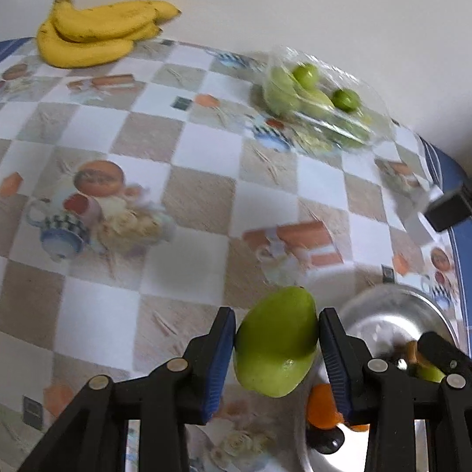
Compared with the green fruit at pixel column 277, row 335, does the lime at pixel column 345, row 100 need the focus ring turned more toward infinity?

Yes

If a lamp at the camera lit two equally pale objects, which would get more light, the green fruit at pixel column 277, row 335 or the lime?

The green fruit

